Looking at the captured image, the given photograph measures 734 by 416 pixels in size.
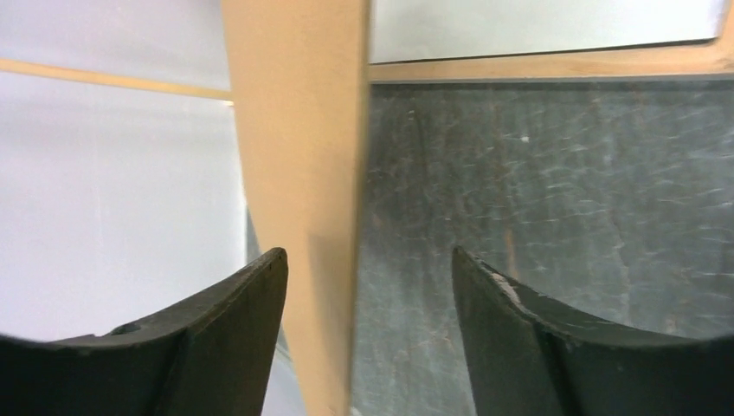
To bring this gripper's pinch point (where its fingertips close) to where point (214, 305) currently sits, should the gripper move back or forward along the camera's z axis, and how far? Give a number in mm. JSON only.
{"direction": "back", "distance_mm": 61}

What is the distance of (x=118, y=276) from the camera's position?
626 mm

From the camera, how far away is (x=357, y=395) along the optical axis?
0.501 m

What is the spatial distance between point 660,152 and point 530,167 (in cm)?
8.9

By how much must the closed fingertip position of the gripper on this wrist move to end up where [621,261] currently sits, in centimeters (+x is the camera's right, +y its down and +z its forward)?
(18.0, 1.9, 11.8)

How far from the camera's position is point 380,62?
0.428 m

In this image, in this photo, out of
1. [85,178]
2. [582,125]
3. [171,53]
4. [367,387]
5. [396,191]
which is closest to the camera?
[582,125]

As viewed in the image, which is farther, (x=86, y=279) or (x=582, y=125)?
(x=86, y=279)

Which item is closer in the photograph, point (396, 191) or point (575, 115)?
point (575, 115)

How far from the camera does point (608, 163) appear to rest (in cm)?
26.8

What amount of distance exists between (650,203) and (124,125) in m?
0.695

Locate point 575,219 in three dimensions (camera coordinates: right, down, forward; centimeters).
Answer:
(15.6, 0.8, 28.8)

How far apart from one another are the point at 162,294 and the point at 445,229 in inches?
22.06

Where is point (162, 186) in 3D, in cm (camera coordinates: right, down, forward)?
(-36.7, -3.9, 64.8)

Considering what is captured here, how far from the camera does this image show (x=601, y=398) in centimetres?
5.6

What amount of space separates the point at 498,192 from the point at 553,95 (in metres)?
0.090

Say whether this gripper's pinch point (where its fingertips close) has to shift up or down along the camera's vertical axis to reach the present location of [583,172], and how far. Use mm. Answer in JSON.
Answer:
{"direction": "up", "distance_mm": 46}

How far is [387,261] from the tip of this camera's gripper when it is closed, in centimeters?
29.8

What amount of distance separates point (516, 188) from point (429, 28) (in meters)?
0.186

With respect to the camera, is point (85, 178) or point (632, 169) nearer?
point (632, 169)

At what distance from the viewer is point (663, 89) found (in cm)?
24.3

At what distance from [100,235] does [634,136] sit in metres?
0.716

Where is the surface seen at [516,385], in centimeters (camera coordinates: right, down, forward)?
(3.2, 3.9, 8.3)

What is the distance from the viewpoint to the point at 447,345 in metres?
0.385

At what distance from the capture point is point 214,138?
69.1cm

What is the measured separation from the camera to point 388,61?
16.52 inches

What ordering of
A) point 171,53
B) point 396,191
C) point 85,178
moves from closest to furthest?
point 396,191
point 85,178
point 171,53
